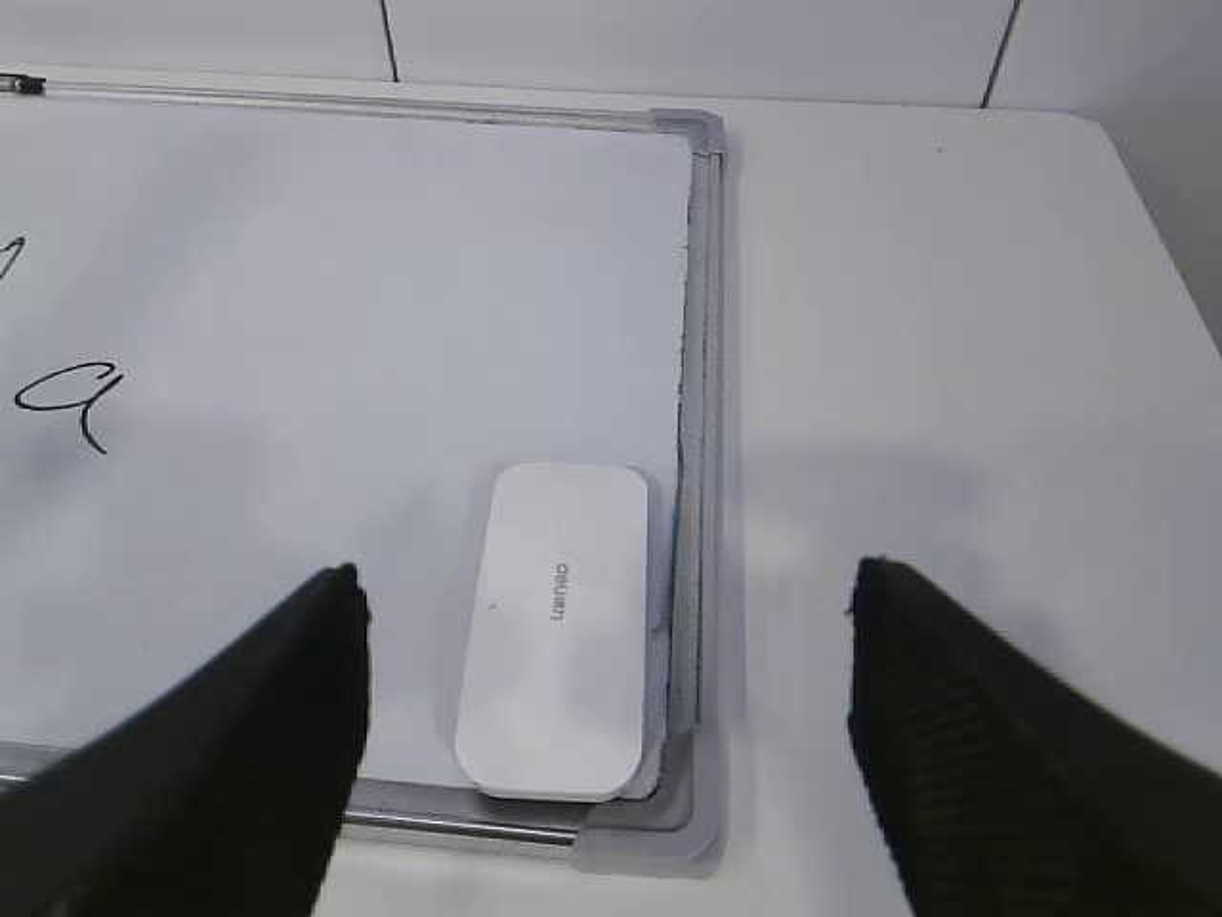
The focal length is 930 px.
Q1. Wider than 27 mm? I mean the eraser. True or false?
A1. true

